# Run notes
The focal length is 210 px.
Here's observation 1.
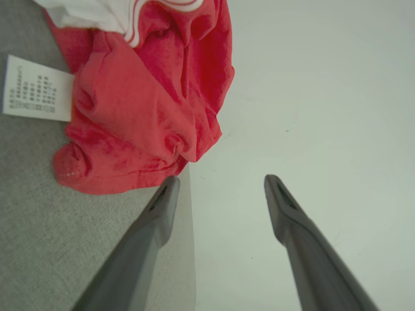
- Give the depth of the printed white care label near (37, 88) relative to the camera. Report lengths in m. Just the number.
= 0.097
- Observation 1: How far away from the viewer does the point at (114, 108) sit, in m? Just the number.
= 0.123
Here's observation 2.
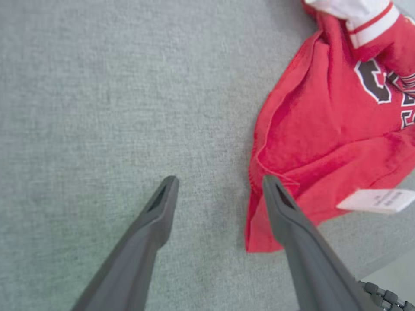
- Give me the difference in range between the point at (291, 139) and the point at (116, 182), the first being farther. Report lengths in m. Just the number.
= 0.030
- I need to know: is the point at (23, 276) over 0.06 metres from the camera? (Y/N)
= Y
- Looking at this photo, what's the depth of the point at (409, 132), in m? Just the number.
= 0.180
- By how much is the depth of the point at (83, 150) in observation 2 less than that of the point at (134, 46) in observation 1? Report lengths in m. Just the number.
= 0.045
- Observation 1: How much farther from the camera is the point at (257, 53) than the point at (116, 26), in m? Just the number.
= 0.368
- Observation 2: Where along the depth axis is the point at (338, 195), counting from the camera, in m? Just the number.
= 0.135
